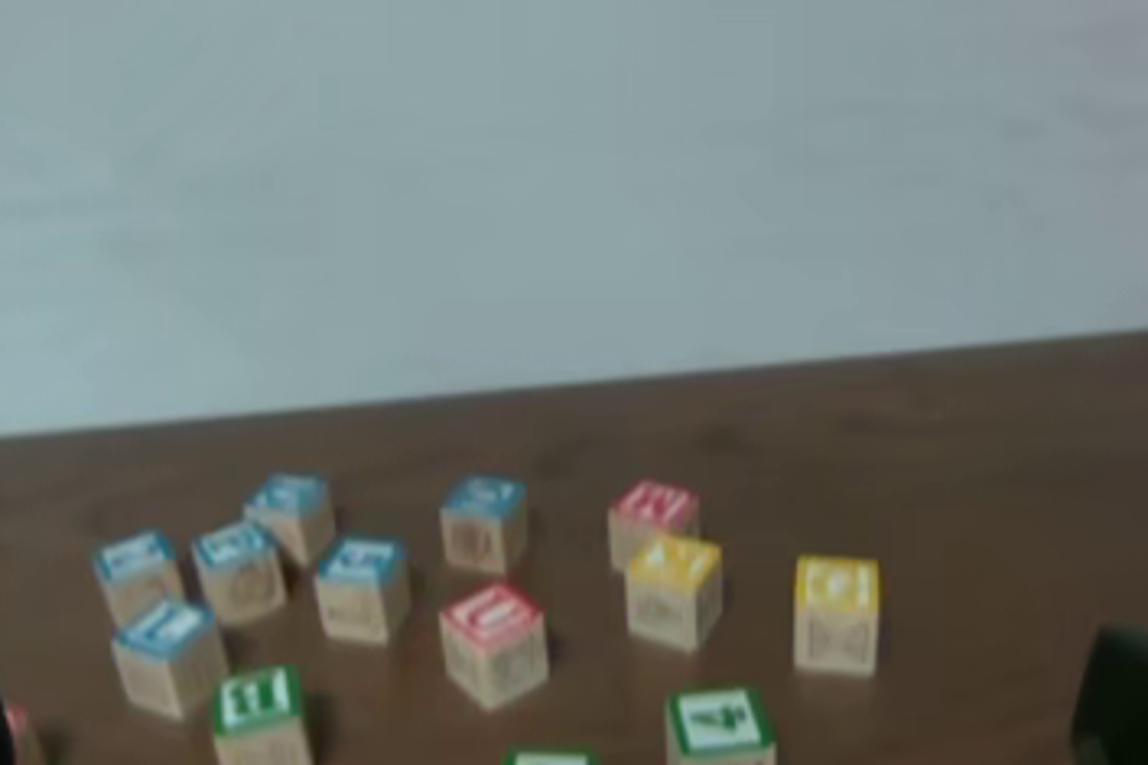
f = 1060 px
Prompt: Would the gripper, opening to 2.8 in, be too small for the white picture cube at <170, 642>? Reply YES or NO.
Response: NO.

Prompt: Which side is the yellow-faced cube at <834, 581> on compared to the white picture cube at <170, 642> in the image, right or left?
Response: Right.

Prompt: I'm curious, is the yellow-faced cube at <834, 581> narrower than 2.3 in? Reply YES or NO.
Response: YES.

